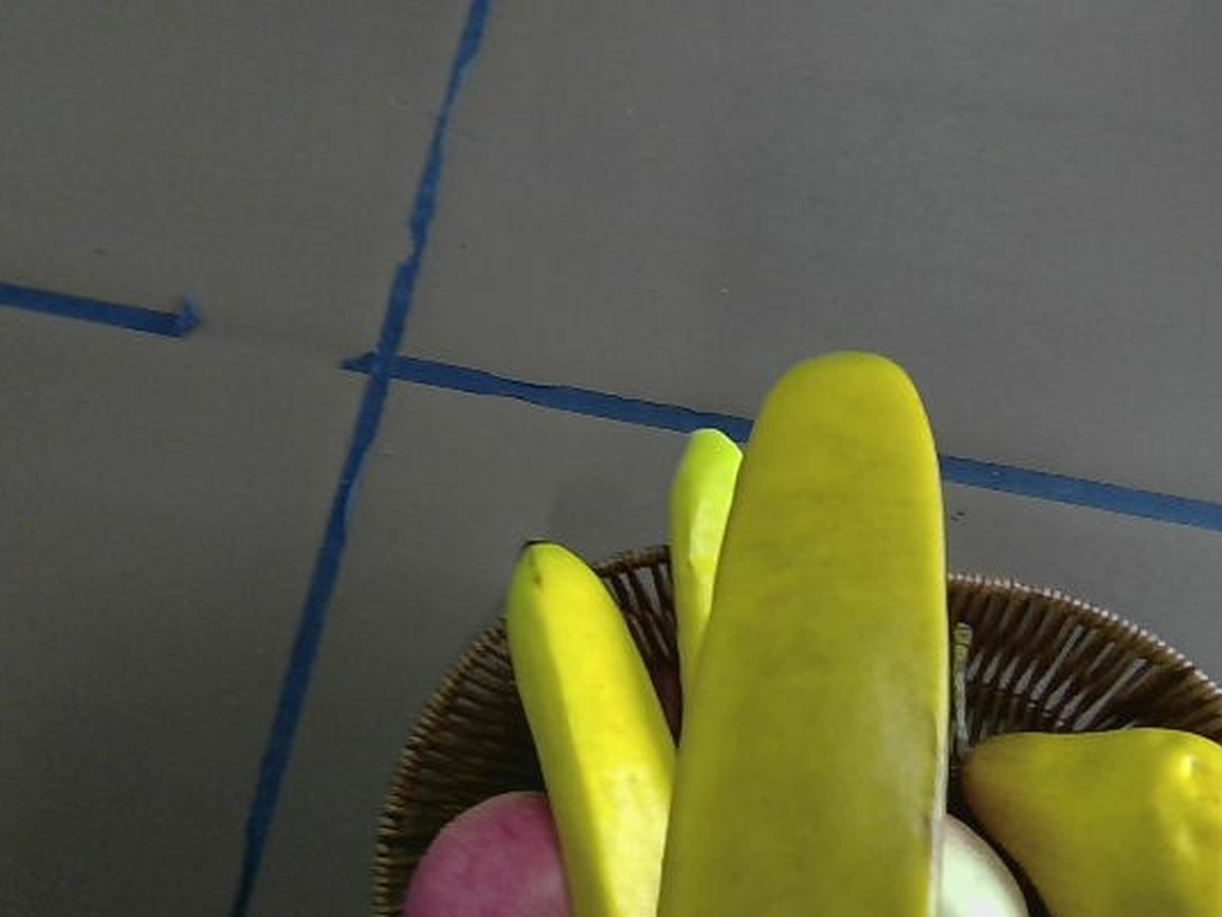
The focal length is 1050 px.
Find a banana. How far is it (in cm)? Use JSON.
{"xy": [796, 911], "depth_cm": 11.0}
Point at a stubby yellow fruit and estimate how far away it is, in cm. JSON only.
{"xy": [1141, 831], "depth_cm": 30.8}
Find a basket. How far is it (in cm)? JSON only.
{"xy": [1058, 667], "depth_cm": 37.3}
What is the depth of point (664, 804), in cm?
29.7
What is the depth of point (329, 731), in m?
0.420
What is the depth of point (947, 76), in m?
0.442
